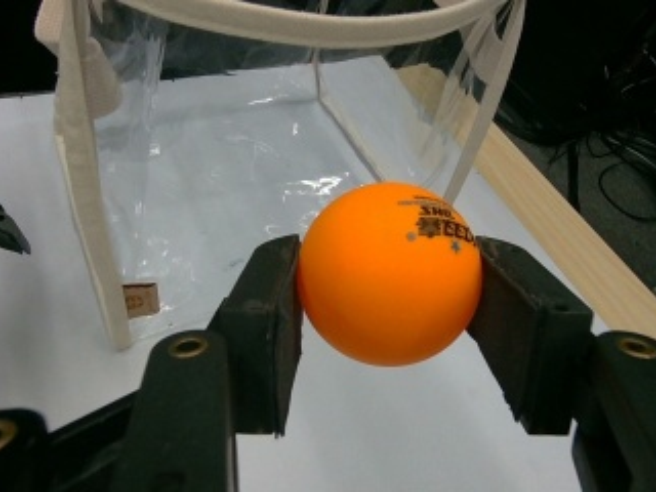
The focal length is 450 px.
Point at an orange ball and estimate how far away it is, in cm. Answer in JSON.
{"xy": [390, 271], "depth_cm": 6.9}
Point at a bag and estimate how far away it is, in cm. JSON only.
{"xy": [242, 107], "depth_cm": 43.4}
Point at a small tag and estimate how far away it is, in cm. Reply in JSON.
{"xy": [140, 292], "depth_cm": 24.9}
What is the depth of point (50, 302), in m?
0.29
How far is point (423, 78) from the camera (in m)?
0.54
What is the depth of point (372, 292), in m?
0.07
